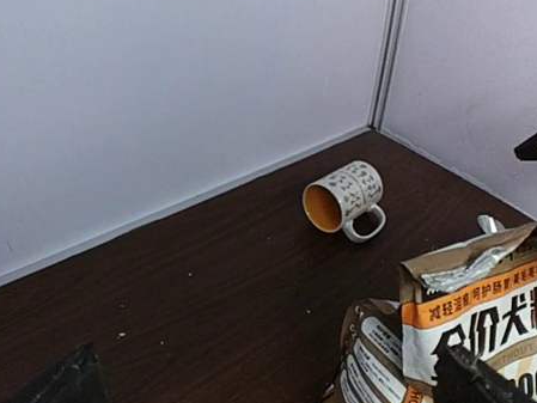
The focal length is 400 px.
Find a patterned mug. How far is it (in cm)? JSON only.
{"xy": [347, 194], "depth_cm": 62.4}
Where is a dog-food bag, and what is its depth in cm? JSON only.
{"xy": [499, 295], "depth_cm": 28.0}
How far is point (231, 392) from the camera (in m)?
0.418
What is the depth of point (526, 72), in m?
0.691
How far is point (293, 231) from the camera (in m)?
0.664
